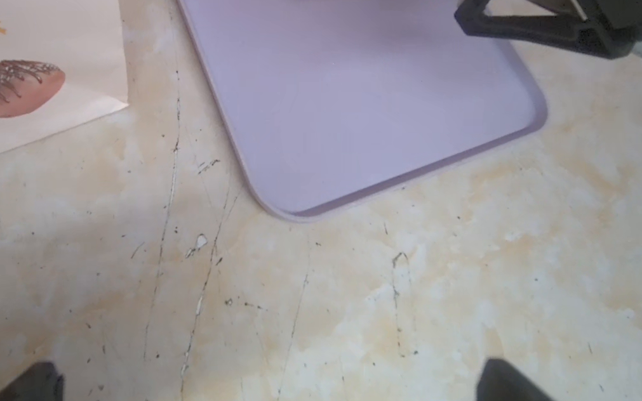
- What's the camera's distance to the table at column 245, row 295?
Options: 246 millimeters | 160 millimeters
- 246 millimeters
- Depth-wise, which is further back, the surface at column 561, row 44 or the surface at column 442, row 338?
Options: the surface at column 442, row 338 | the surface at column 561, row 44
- the surface at column 442, row 338
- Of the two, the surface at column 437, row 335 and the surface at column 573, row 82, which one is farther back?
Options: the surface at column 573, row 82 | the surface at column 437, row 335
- the surface at column 573, row 82
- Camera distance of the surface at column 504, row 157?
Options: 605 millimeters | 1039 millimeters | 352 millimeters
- 352 millimeters
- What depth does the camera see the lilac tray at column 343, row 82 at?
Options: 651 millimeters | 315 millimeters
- 315 millimeters
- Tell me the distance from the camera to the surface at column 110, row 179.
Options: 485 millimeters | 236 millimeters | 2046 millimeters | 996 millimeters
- 236 millimeters
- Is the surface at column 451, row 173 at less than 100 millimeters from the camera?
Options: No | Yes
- No
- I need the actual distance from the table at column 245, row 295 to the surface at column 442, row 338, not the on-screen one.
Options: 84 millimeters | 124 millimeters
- 124 millimeters
